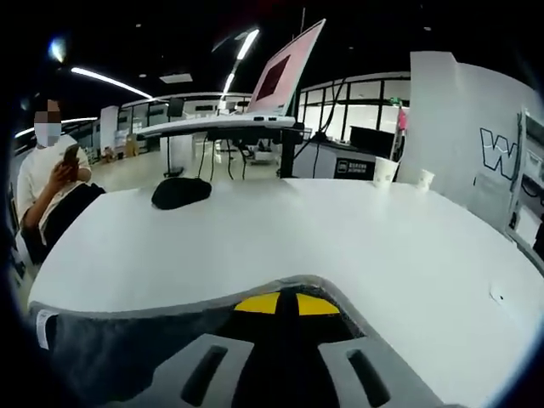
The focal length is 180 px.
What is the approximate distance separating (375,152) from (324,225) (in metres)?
2.590

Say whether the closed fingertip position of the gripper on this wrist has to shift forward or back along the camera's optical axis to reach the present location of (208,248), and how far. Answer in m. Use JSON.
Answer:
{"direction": "forward", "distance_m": 0.038}

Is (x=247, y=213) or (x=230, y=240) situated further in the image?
(x=247, y=213)

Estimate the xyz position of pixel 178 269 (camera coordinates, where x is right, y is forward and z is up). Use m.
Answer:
(-0.091, 0.134, -0.050)

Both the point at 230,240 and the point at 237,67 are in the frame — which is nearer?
the point at 230,240

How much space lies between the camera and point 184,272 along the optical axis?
0.132 m

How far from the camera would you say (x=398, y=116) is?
1784 mm

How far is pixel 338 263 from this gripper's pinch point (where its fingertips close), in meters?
0.062

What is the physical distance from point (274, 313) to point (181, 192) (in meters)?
0.242

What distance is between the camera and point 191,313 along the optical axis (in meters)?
0.093

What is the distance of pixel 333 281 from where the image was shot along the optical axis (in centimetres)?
14.5

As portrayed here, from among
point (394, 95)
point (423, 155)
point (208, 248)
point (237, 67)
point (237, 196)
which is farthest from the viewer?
point (237, 67)

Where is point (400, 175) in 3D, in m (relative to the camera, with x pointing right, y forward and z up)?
(1.643, 2.038, 0.508)

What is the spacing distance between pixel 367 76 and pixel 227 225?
4359mm

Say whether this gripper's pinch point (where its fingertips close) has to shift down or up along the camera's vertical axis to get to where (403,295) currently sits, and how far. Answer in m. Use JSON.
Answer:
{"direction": "down", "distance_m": 0.022}

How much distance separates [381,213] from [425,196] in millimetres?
392

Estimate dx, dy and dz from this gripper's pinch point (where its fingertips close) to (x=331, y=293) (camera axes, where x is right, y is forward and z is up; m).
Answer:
(0.030, 0.003, -0.010)

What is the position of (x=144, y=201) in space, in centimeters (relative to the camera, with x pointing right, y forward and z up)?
(-23.5, 24.2, 2.0)

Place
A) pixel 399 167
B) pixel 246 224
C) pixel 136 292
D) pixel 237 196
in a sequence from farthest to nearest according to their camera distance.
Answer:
pixel 399 167, pixel 237 196, pixel 246 224, pixel 136 292

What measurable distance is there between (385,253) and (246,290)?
0.163 metres

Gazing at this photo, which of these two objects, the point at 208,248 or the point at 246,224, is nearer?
the point at 208,248

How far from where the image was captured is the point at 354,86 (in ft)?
10.499

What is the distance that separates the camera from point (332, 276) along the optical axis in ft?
0.495

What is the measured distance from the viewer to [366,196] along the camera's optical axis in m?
0.375

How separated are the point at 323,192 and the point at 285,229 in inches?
6.90

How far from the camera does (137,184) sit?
2.388 meters

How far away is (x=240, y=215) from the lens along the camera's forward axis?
234mm
